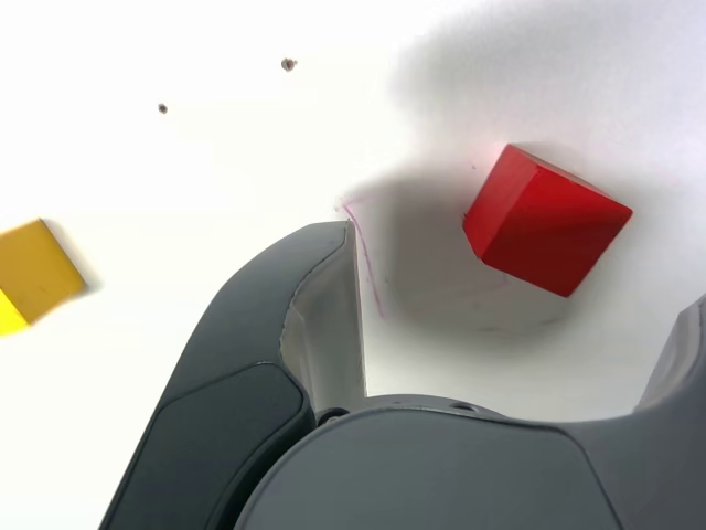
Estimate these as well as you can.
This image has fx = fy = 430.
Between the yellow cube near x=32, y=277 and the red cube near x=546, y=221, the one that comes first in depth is the red cube.
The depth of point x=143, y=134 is 186 millimeters.
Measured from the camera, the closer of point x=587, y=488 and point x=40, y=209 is point x=587, y=488.
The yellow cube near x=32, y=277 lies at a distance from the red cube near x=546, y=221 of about 219 millimeters.
